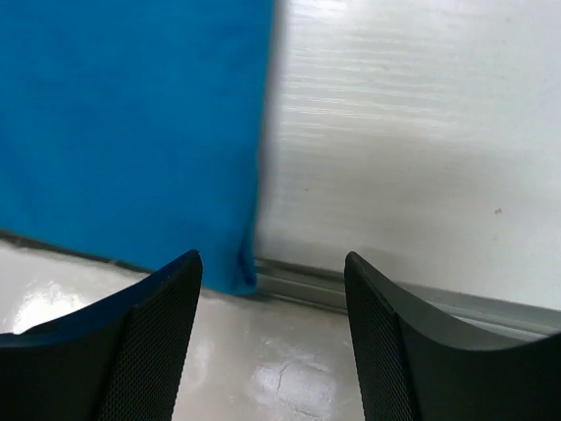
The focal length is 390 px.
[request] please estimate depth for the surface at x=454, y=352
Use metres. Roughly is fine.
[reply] ~0.05 meters.
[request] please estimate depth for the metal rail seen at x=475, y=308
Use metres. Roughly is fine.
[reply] ~0.17 meters.
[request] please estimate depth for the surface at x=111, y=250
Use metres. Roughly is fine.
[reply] ~0.19 meters.
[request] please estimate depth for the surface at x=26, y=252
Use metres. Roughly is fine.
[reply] ~0.21 meters.
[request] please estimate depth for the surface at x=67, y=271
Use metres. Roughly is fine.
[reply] ~0.20 meters.
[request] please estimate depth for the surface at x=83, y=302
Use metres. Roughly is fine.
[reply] ~0.21 meters.
